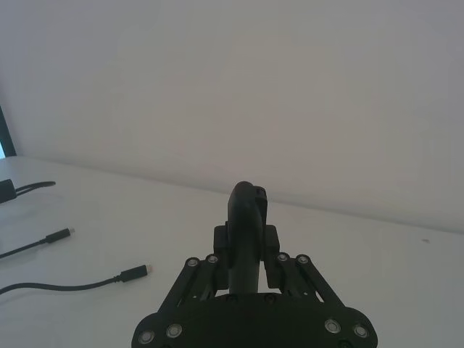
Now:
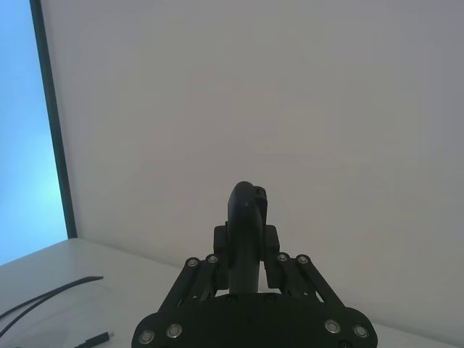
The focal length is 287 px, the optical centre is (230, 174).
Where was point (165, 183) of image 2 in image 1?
[114, 91]
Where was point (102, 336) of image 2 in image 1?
[63, 232]
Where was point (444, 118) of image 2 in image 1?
[386, 21]
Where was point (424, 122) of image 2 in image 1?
[370, 25]
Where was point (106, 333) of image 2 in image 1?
[67, 229]
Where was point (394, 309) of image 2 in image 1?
[326, 199]
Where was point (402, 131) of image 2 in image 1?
[349, 34]
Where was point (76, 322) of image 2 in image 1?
[31, 224]
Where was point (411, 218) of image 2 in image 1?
[348, 119]
